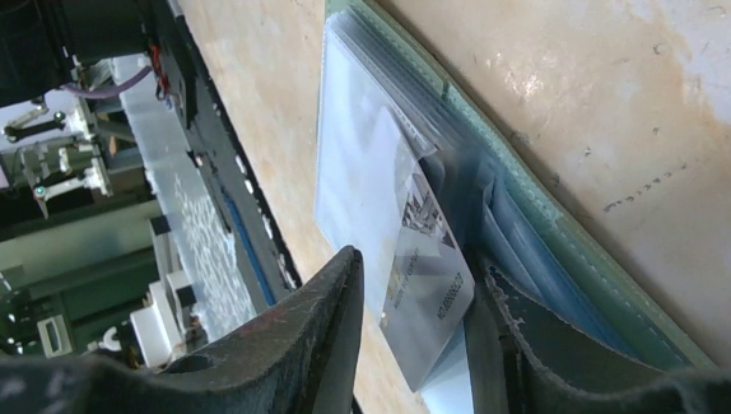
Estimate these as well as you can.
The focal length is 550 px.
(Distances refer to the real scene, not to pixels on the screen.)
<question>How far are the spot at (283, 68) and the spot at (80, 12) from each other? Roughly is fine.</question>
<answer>around 26 cm</answer>
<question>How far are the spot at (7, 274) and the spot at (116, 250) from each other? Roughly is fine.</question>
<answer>around 86 cm</answer>
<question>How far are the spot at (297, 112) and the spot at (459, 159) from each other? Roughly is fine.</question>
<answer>around 14 cm</answer>
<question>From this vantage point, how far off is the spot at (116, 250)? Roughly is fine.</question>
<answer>around 558 cm</answer>
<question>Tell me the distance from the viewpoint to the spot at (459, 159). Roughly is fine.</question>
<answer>around 12 cm</answer>
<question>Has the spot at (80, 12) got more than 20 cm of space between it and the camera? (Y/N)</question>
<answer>Y</answer>
